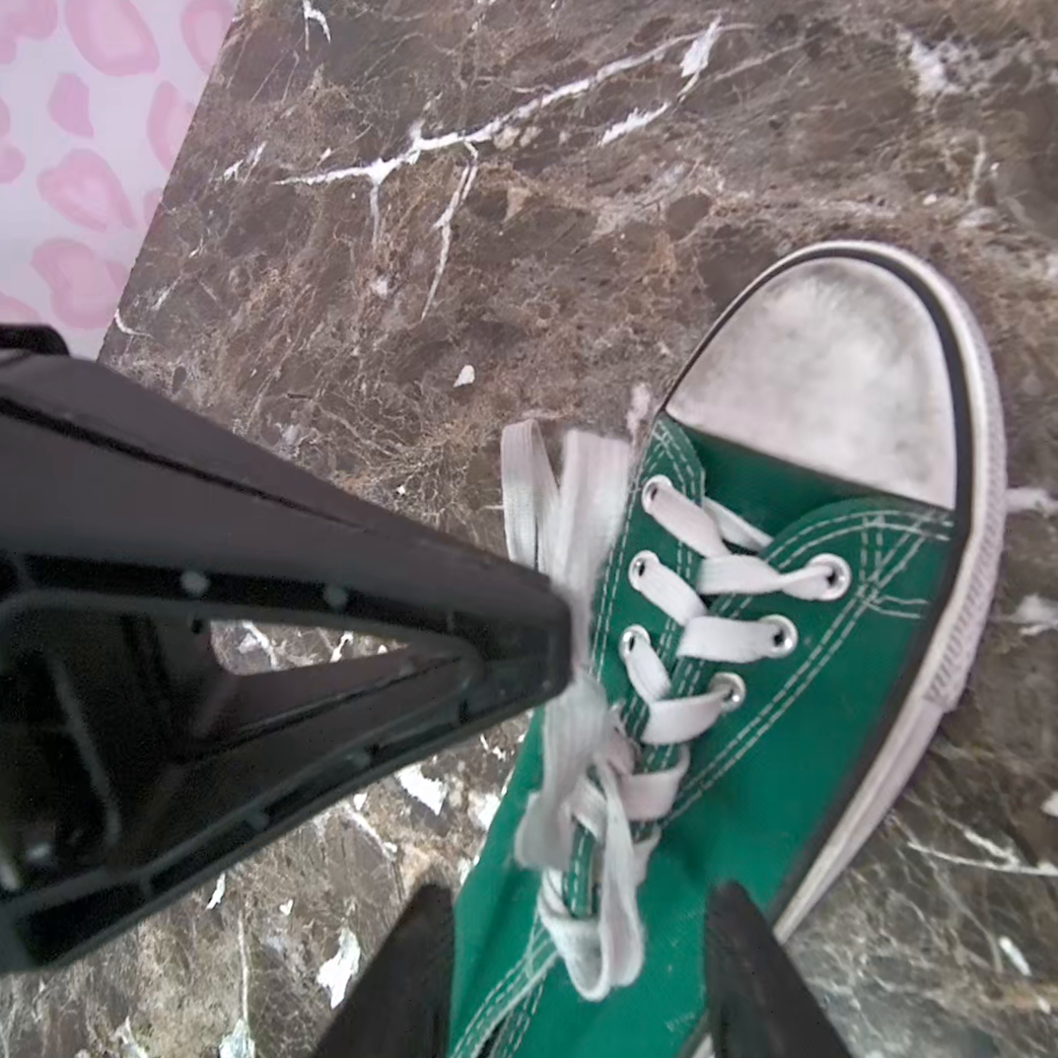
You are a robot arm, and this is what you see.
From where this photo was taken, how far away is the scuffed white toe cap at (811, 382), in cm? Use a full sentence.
The distance from the camera to the scuffed white toe cap at (811, 382) is 15.2 centimeters.
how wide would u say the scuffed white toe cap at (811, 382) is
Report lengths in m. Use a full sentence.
A grasp on the scuffed white toe cap at (811, 382) requires a jaw opening of about 0.056 meters.
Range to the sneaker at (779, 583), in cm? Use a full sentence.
The distance between the lens and the sneaker at (779, 583) is 14.3 centimeters.
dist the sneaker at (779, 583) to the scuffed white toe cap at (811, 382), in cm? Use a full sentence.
Measured in 3D, the distance from the sneaker at (779, 583) to the scuffed white toe cap at (811, 382) is 4.5 centimeters.
